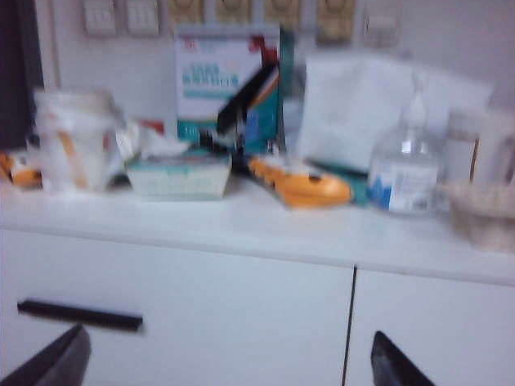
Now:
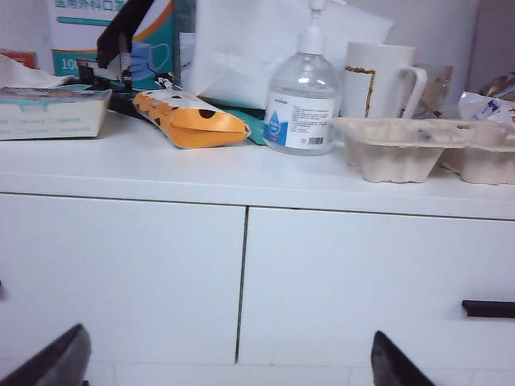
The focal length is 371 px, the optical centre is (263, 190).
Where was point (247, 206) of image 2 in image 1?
[355, 268]
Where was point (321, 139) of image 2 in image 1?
[425, 205]
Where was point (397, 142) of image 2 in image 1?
[507, 212]
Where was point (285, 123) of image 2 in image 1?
[389, 190]
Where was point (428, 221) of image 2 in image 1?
out of view
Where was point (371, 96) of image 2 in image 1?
[476, 161]
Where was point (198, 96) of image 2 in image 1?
[304, 160]
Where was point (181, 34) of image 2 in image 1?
[285, 102]
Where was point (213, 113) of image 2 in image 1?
[321, 180]
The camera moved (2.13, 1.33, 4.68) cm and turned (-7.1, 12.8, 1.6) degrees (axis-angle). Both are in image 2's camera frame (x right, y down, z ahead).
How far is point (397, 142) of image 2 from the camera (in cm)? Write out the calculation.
Same point in image 1: (507, 212)
Lens distortion: small
Corrected for the turn = (507, 212) rotated by (7.1, -12.8, -1.6) degrees = (402, 161)
Disparity in y = 161 - 142 = 19 px
Pixels from centre = 161 - 190 = -29 px
Depth = (focal length * move down - pixels from centre * move ahead) / disparity = (371 * 1.33 - (-29) * 4.68) / 19 = (493.43 - (-135.72)) / 19 = 629.15 / 19 = 33.1 cm
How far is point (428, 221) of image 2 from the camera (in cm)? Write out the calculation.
Same point in image 1: out of view, so can't triangulate
Depth by eye ~ 34.0 cm
